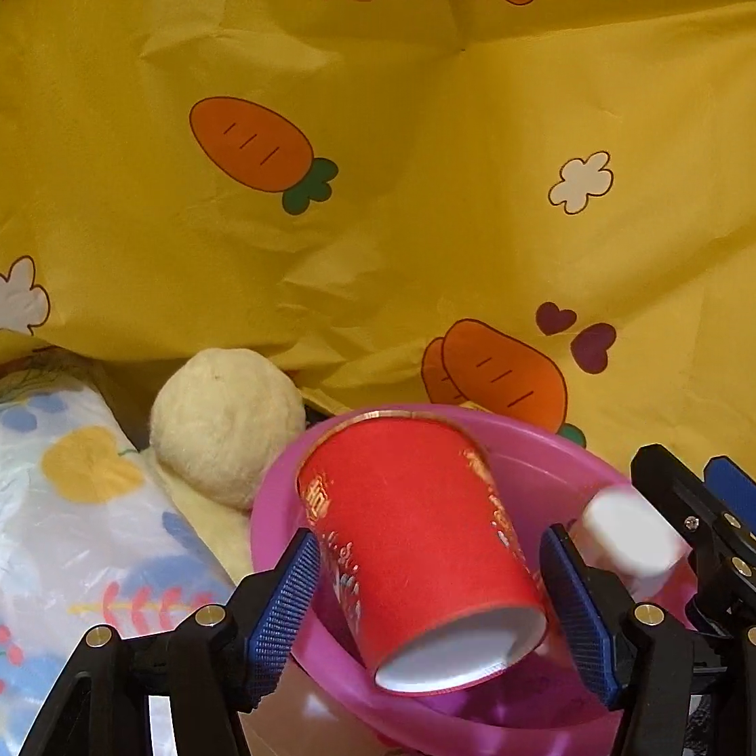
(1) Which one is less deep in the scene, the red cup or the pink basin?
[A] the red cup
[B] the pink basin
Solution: [A] the red cup
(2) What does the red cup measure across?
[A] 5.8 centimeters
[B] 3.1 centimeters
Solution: [A] 5.8 centimeters
